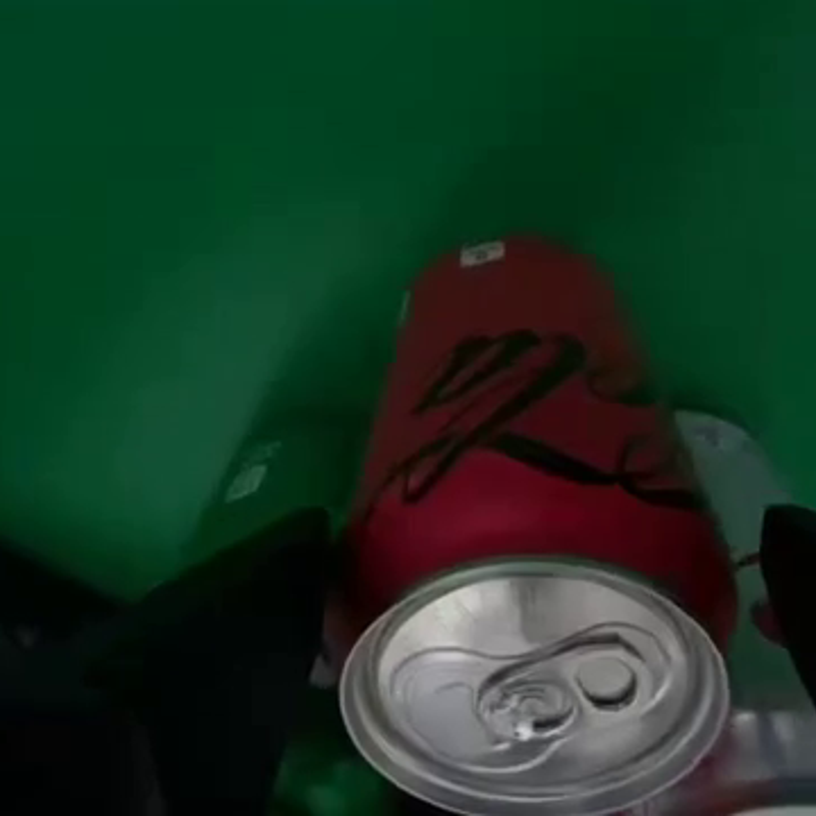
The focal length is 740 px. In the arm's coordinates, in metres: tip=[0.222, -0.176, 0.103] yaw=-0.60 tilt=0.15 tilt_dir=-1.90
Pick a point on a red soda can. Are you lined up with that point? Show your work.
Red soda can: pixel (515, 431)
Spot straight below the gripper: (542, 543)
Error right in the image ≈ -0.004 m
Error up in the image ≈ 0.017 m
Image right, in the arm's axes = (cos(yaw), sin(yaw)) = (cos(-0.60), sin(-0.60)) = (0.825, -0.565)
Image up, in the arm's axes = (-sin(yaw), cos(yaw)) = (0.565, 0.825)
Move = error right · image right + error up · image up = -0.004 · (0.825, -0.565) + 0.017 · (0.565, 0.825) = (0.006, 0.016) m
Target = tip + move = (0.222, -0.176) + (0.006, 0.016) = (0.228, -0.160) m
Length of the move = √(0.006² + 0.016²) = 0.017 m
Lined up (within 0.02 m)? 0.017 < 0.02, so yes
